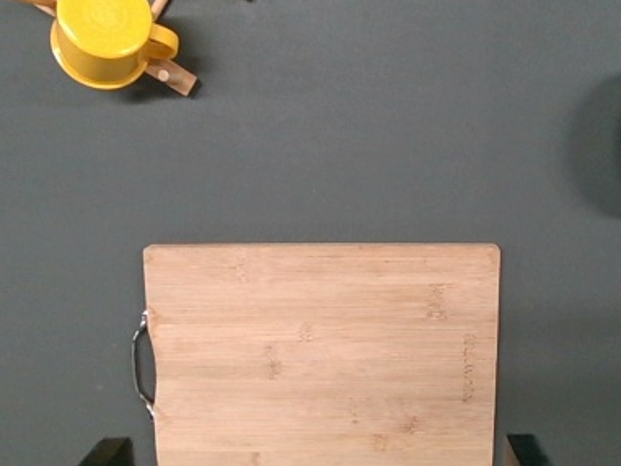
Q: distance camera the point at <222, 118>
In centimetres, please. No need to be exact. Just the number.
A: 59
Q: distance camera the point at <378, 124>
In centimetres, please. No need to be exact. Just the number.
A: 58
Q: distance camera the point at <268, 204>
In centimetres, please. No need to be exact. Just the number.
A: 60
Q: distance camera the point at <540, 158>
In centimetres, please. No need to be exact. Just the number.
A: 57
